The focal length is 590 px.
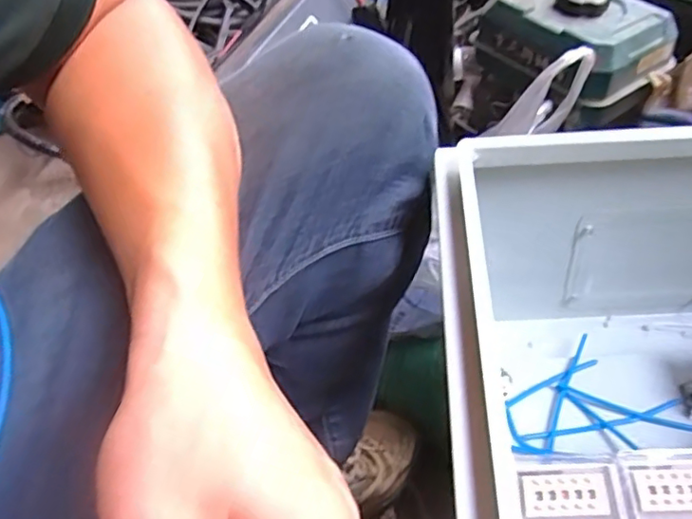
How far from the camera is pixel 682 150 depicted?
0.313m

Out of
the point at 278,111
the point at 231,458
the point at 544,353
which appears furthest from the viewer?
the point at 544,353

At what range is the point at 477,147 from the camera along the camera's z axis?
0.323 metres

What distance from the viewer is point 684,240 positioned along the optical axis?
39.0cm

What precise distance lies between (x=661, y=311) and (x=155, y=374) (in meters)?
0.403

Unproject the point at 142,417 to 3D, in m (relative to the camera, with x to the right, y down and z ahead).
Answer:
(-0.059, 0.046, 0.184)

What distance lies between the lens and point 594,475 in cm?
25.8

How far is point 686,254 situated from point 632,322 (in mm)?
75

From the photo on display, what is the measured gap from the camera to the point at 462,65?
1158 millimetres

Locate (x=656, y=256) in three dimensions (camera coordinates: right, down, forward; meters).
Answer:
(0.230, -0.002, 0.406)

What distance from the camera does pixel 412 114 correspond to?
1.096 ft

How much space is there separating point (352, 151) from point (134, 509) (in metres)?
0.208

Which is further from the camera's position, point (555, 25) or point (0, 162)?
point (0, 162)

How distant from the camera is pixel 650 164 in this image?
33.8 centimetres

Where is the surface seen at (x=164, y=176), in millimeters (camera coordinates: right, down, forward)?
(-74, -35, 256)

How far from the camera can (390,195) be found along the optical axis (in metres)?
0.339

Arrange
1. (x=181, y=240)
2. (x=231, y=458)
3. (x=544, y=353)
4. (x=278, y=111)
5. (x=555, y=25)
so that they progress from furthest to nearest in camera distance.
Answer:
1. (x=555, y=25)
2. (x=544, y=353)
3. (x=278, y=111)
4. (x=181, y=240)
5. (x=231, y=458)

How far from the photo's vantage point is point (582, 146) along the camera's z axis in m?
0.316

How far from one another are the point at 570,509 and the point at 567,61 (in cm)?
52.7

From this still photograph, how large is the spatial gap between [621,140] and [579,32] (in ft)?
1.594

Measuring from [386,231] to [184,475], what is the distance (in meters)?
0.200

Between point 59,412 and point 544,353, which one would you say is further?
point 544,353

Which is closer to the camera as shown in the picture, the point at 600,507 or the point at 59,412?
the point at 600,507
